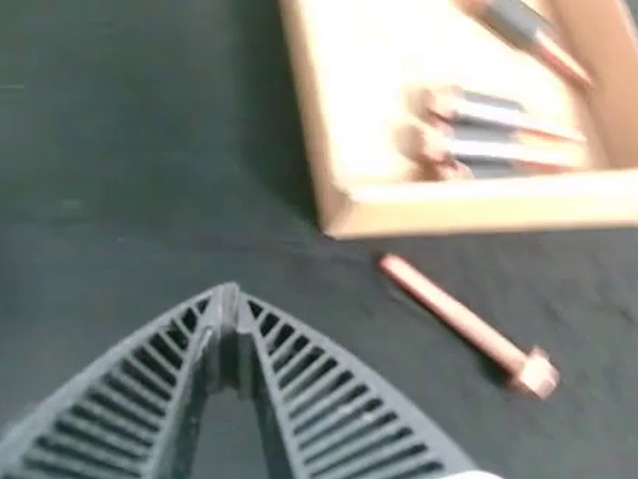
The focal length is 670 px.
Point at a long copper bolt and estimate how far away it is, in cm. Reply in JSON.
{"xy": [461, 323], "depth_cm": 25.4}
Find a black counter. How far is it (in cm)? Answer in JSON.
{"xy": [28, 75], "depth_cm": 26.9}
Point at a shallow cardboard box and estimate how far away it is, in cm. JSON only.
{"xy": [498, 207], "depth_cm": 25.9}
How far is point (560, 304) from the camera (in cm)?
26.8
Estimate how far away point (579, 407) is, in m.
0.250
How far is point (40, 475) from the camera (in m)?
0.081
